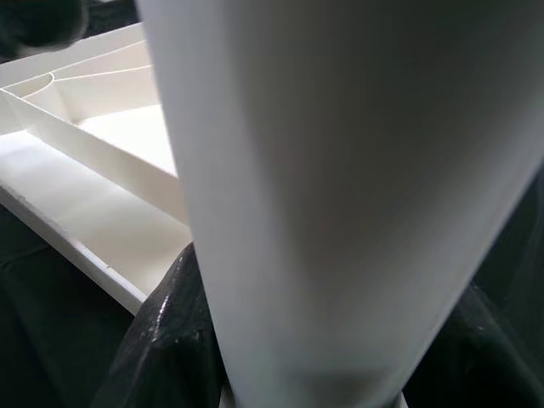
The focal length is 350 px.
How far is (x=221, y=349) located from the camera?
0.213 feet

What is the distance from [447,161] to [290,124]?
0.02 meters

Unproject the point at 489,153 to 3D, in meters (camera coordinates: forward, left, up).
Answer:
(0.051, -0.032, 0.007)

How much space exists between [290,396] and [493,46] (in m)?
0.06

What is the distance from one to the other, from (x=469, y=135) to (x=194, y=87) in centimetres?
4.2

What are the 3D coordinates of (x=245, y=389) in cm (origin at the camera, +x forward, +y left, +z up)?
(6.4, 0.5, -3.5)

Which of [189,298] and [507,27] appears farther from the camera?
[189,298]

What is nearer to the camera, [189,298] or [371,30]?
[371,30]

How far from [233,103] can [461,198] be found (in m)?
0.04

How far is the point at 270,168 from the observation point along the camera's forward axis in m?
0.05

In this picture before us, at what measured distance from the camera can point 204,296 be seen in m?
0.06

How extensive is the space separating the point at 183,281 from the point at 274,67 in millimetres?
42

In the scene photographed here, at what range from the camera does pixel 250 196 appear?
5.7 centimetres

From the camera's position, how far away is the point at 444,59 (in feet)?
0.14

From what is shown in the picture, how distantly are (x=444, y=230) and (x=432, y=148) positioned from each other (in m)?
0.02

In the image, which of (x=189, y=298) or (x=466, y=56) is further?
(x=189, y=298)

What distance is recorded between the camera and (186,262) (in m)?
0.07

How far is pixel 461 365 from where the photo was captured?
6.0 cm

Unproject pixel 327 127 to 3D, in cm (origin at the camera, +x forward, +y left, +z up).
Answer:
(4.7, -0.8, 1.0)

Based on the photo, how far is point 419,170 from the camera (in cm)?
5.0

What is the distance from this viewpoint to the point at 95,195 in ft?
0.63
